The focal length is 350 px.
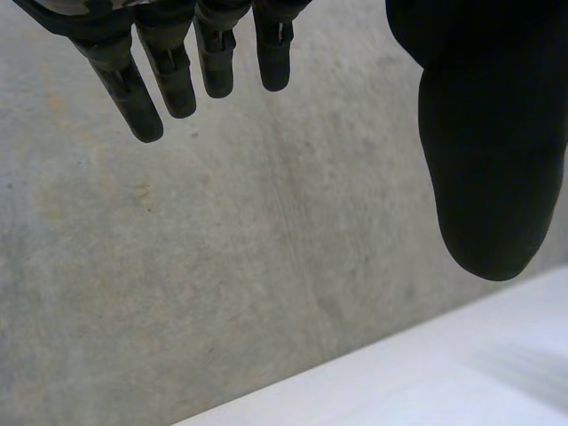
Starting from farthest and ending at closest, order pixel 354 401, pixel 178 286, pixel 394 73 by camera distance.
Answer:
pixel 394 73 > pixel 178 286 > pixel 354 401

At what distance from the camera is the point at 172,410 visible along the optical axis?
60.9 centimetres

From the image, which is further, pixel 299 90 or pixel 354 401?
pixel 299 90

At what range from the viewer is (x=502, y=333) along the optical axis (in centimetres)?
59.9

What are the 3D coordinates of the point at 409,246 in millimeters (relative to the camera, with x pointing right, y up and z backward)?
(265, -65, -741)

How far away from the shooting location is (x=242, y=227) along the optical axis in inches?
25.81

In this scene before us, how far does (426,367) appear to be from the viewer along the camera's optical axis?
0.556m

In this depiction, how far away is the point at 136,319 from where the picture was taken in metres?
0.602

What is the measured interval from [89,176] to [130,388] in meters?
0.371

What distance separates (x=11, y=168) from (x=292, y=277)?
0.514m

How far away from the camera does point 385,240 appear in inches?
28.66

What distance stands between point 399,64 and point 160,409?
83.2cm

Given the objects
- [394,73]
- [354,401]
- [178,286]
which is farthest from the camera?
[394,73]

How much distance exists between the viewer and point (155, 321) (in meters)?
0.610

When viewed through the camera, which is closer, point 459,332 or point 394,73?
point 459,332

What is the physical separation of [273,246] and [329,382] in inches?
10.25

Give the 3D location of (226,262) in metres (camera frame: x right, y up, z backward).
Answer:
(-0.107, -0.086, -0.645)

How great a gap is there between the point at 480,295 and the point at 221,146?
653 mm

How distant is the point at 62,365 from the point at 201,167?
406 mm

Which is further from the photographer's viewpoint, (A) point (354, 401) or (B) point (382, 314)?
(B) point (382, 314)

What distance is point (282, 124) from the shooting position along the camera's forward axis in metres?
0.684

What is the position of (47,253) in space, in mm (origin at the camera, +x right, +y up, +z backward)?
(-394, -62, -573)

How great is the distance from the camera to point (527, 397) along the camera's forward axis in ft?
1.400
